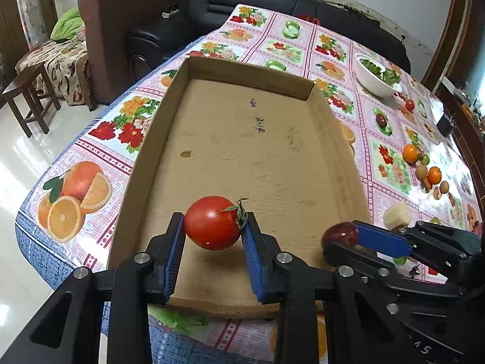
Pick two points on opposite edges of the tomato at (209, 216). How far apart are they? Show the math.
Real size ≈ 3.0 cm
Edges: (205, 196), (216, 250)
Size in the image = √((216 − 205)² + (250 − 196)²) = 55 px
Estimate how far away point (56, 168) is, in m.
0.189
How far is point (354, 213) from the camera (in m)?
0.169
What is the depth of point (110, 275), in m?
0.072
